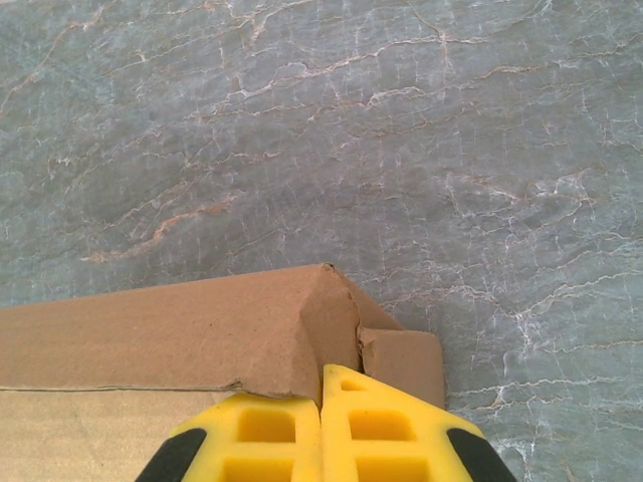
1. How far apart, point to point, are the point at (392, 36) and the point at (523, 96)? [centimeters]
Just about 10.9cm.
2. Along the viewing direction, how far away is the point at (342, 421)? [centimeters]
That's 6.6cm.
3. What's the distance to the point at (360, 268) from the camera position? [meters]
Looks like 0.275m.
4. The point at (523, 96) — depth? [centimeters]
Roughly 25.4cm.
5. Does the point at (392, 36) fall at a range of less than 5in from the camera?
No.
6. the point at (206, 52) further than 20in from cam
No.
